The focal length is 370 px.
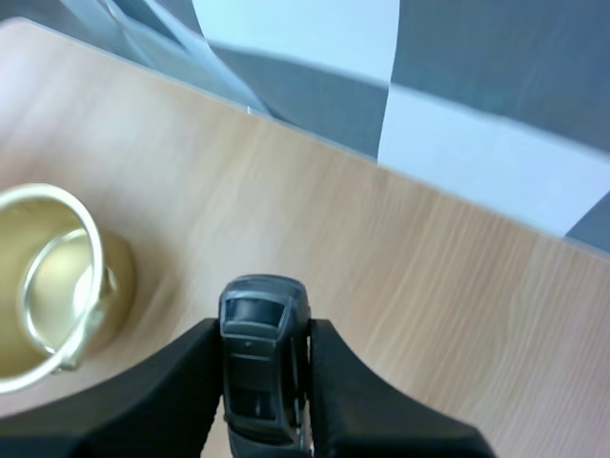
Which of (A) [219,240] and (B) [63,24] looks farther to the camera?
(B) [63,24]

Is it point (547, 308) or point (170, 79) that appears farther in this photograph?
point (170, 79)

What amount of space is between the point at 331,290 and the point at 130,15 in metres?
0.49

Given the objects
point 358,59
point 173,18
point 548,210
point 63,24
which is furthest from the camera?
point 63,24

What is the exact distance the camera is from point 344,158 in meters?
0.33

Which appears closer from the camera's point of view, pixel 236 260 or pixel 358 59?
pixel 358 59

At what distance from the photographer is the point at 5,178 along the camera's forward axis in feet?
1.38

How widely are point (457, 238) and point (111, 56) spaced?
0.43 m

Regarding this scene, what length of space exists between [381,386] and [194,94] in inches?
15.12

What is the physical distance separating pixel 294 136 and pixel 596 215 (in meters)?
0.25

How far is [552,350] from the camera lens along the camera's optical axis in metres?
0.26

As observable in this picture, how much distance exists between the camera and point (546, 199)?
26.6 cm

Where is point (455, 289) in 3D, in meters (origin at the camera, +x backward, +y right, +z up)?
(-0.288, 0.116, -0.044)

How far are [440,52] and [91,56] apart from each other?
1.367 ft

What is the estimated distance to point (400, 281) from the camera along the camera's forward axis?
0.30 meters

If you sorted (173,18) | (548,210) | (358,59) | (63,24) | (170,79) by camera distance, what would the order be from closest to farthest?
(358,59), (548,210), (173,18), (170,79), (63,24)

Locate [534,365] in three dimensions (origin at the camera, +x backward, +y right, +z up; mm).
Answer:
(-265, 164, -96)

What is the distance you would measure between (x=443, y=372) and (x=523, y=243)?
0.384 feet

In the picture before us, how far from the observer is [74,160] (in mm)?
403

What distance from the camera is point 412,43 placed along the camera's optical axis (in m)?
0.22

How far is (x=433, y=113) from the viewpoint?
256 mm

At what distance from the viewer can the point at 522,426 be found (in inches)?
10.16

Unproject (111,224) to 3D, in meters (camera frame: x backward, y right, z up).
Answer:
(-0.373, -0.198, 0.008)
